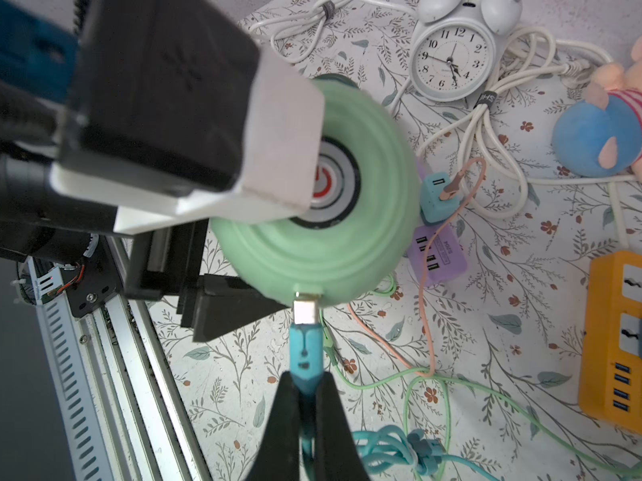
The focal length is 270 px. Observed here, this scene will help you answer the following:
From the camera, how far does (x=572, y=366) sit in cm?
29.7

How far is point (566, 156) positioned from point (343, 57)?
35.0cm

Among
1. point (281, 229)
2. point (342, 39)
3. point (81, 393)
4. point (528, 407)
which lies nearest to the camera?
point (281, 229)

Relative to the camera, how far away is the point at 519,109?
1.318ft

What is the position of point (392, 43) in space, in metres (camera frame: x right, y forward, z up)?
(0.122, 0.466, 0.318)

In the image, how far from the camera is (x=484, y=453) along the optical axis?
0.917ft

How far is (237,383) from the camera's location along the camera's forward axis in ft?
1.037

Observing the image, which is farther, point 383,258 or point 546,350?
point 546,350

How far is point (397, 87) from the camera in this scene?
1.425 feet

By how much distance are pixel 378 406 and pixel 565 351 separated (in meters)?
0.206

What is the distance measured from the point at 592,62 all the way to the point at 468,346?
1.373ft

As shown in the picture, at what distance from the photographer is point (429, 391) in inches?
11.79

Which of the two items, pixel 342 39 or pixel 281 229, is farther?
pixel 342 39

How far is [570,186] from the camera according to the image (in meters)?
0.358

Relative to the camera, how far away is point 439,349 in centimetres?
31.2

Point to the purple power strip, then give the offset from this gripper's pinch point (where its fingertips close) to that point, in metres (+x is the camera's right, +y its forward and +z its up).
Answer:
(439,253), offset (0.138, 0.218, 0.035)

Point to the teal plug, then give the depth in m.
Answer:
[305,354], 0.083 m

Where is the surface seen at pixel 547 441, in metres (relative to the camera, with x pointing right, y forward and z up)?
(0.220, 0.279, -0.183)

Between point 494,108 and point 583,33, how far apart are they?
7.54 inches

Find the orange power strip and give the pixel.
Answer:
(629,354)
